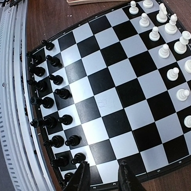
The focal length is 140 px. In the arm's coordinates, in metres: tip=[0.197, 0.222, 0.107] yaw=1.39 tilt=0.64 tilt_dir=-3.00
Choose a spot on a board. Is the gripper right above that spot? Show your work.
Board: pixel (131, 91)
Where the gripper would land: (118, 146)
Offset right in the picture ≈ 0.021 m
Offset up in the picture ≈ 0.073 m
Picture right, in the arm's axes = (cos(yaw), sin(yaw)) = (cos(1.39), sin(1.39)) = (0.180, 0.984)
Picture up, in the arm's axes = (-sin(yaw), cos(yaw)) = (-0.984, 0.180)
Move = offset right · picture right + offset up · picture up = 0.021 · (0.180, 0.984) + 0.073 · (-0.984, 0.180) = (-0.068, 0.034) m
Goal = tip + move = (0.197, 0.222) + (-0.068, 0.034) = (0.129, 0.256) m
Length of the move = √((-0.068)² + 0.034²) = 0.076 m
Lined up (within 0.02 m)? 0.076 ≥ 0.02, so no
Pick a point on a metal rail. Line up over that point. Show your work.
Metal rail: pixel (8, 99)
Where the gripper would land: (118, 146)
Offset right in the picture ≈ -0.242 m
Offset up in the picture ≈ 0.078 m
Picture right, in the arm's axes = (cos(yaw), sin(yaw)) = (cos(1.39), sin(1.39)) = (0.180, 0.984)
Picture up, in the arm's axes = (-sin(yaw), cos(yaw)) = (-0.984, 0.180)
Move = offset right · picture right + offset up · picture up = -0.242 · (0.180, 0.984) + 0.078 · (-0.984, 0.180) = (-0.120, -0.224) m
Goal = tip + move = (0.197, 0.222) + (-0.120, -0.224) = (0.077, -0.002) m
Length of the move = √((-0.120)² + (-0.224)²) = 0.254 m
Already lined up (within 0.02 m)? 0.254 ≥ 0.02, so no
